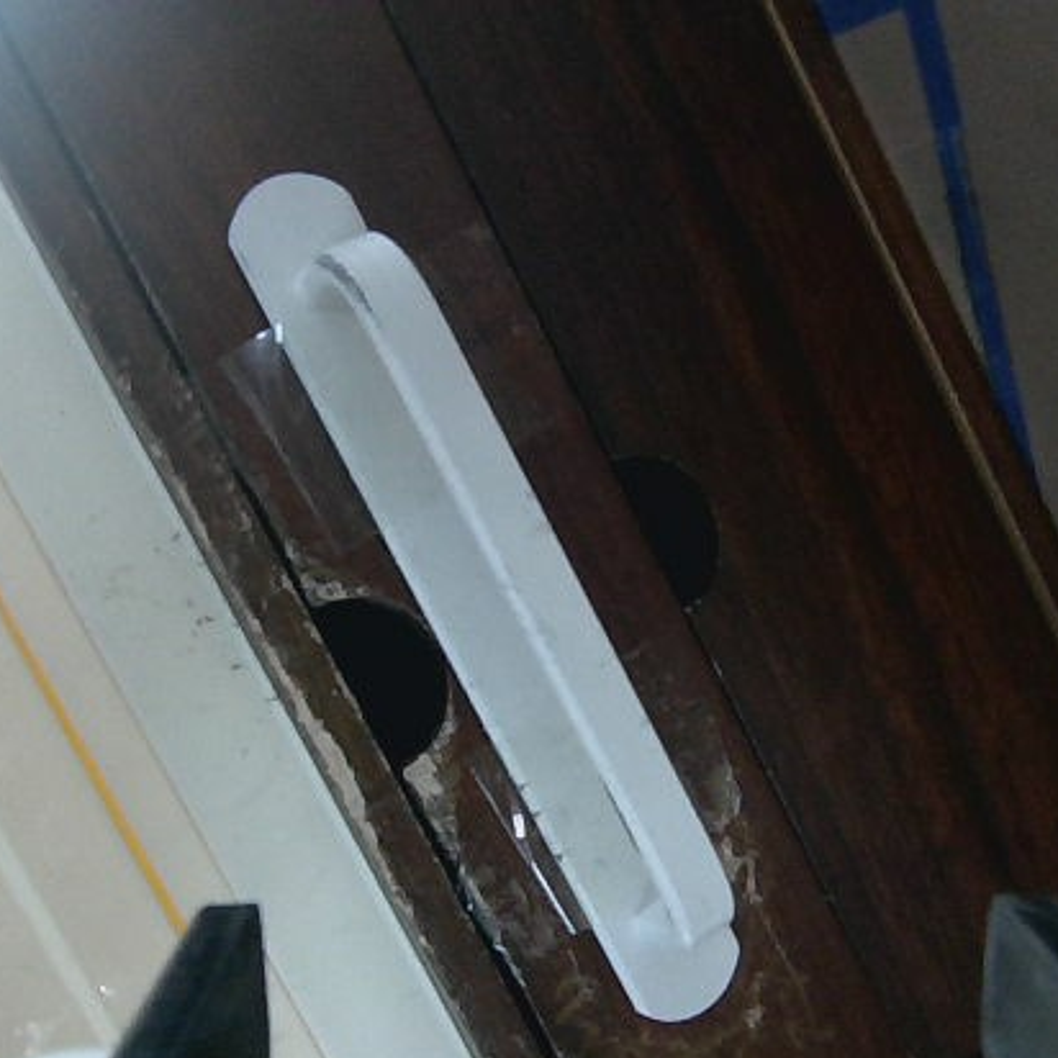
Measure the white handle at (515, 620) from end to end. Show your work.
True size ≈ 20.6 cm
Opposite edges: (280, 176), (716, 998)
Size in pixels = √((716 - 280)² + (998 - 176)²) = 930 px
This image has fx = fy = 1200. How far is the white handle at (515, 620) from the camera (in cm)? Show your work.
Depth = focal length × true size / size in pixels = 1200 × 20.6 / 930 = 26.6 cm
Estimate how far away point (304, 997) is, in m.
0.25
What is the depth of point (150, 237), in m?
0.25
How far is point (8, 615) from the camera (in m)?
0.24
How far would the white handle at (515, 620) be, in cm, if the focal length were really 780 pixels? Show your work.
Depth = focal length × true size / size in pixels = 780 × 20.6 / 930 = 17.3 cm
